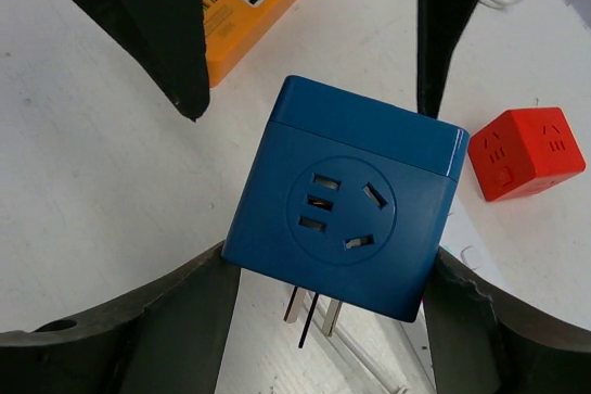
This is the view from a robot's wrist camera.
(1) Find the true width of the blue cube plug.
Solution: About 2.2 inches.
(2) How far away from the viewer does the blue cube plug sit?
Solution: About 4.7 inches.
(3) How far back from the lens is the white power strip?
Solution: About 11.9 inches.
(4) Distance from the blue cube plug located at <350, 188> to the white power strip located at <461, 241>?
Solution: About 8.0 inches.
